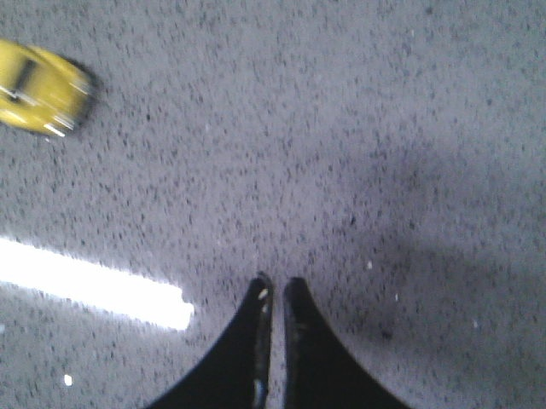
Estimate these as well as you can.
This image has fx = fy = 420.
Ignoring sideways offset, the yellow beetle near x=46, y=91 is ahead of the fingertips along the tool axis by 13.3 centimetres.
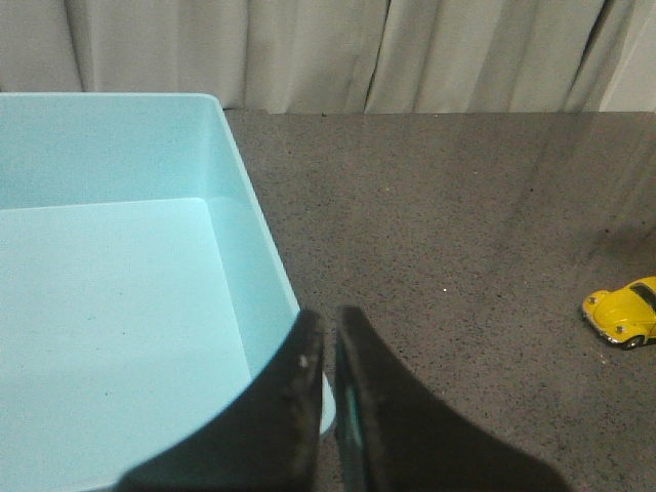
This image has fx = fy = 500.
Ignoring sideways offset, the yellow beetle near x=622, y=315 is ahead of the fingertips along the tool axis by 25.1 centimetres.
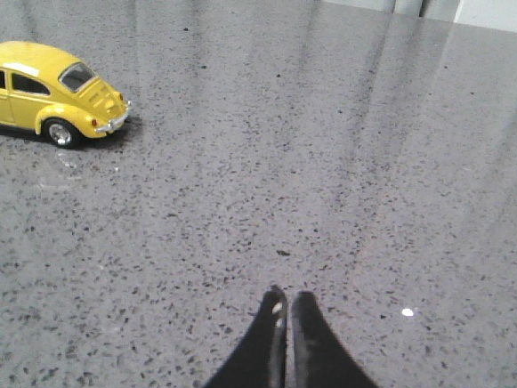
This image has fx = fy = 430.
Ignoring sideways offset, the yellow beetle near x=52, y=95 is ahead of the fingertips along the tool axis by 15.0 centimetres.
